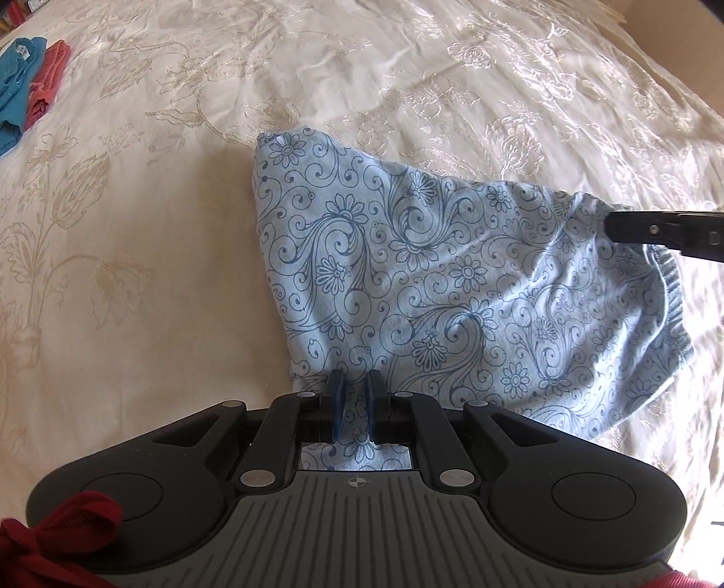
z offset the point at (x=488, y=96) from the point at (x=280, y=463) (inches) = 6.8
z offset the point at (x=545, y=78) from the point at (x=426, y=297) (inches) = 4.6
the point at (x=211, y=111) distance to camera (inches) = 7.9
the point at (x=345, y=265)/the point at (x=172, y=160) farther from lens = point at (x=172, y=160)
